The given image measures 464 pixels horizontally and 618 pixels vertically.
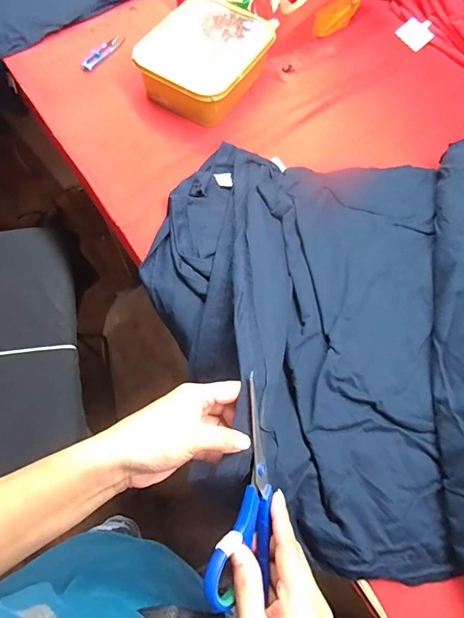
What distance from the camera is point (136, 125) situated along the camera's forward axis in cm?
59.6

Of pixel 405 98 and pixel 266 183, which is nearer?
pixel 266 183

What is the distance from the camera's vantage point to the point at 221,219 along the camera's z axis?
0.533m

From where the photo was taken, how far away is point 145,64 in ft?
1.859

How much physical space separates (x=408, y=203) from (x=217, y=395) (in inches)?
15.69

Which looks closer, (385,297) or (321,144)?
(385,297)

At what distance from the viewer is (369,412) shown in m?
0.435

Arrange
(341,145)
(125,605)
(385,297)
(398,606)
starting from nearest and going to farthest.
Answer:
(125,605), (398,606), (385,297), (341,145)

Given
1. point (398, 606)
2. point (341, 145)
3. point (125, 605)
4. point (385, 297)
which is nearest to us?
point (125, 605)

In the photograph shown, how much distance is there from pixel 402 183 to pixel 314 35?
34.9 cm

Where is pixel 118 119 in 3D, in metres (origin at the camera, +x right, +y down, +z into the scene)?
(-0.178, -0.298, 0.595)

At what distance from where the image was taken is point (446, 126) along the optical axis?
59.3 cm

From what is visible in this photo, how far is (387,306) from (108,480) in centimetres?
36.2

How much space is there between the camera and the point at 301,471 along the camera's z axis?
41.1 cm

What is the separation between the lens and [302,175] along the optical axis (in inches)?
21.78

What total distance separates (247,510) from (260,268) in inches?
9.65

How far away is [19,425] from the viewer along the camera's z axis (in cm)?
62.4

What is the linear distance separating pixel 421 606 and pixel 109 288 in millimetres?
1260

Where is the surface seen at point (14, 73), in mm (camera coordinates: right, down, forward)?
(-371, -401, 635)

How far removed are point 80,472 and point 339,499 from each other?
0.261 m

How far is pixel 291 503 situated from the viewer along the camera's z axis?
1.352 ft

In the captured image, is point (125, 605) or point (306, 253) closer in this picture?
point (125, 605)

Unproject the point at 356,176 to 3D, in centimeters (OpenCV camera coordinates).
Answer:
(18.3, -19.6, 57.0)
